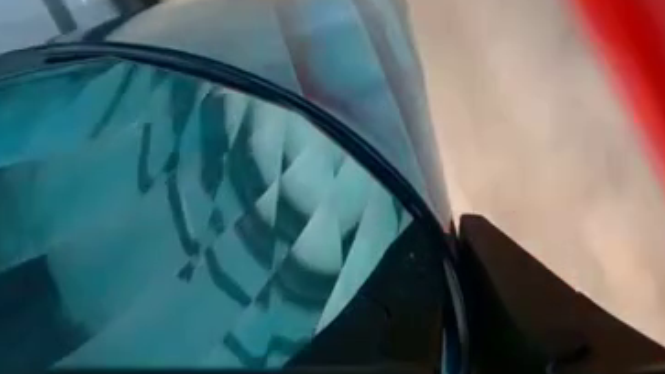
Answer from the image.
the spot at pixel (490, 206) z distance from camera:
30.7 cm
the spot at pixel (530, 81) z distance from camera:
26.9 cm
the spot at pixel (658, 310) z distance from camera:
28.0 cm
